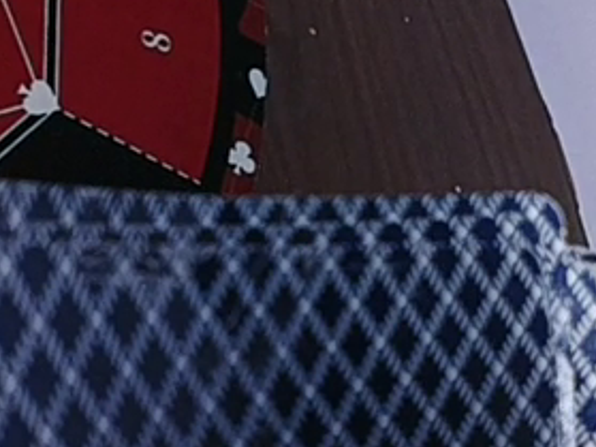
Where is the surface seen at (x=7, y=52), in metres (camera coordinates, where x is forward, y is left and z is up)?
(0.265, 0.114, 0.067)

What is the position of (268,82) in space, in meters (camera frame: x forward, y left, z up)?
(0.347, 0.015, 0.068)

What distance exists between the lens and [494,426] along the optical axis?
2.22 inches

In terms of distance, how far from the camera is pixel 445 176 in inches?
16.07

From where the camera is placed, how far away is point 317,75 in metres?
0.369

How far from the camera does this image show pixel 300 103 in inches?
13.97

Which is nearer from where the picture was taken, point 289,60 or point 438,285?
point 438,285

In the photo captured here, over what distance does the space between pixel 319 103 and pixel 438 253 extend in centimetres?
31.4

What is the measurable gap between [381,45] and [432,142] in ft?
0.207

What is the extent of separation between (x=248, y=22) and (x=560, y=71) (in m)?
0.268

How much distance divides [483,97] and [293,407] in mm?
438

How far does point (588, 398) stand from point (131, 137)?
0.252 meters

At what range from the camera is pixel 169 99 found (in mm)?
305

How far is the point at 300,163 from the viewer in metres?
0.344

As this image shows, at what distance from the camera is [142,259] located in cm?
4.8

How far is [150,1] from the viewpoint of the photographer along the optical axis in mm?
314

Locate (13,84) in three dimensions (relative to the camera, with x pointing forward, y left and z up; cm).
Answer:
(26.3, 11.0, 5.4)

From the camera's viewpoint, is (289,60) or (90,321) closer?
(90,321)

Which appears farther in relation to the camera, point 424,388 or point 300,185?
point 300,185

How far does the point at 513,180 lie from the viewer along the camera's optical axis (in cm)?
45.2

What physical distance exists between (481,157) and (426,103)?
0.051m
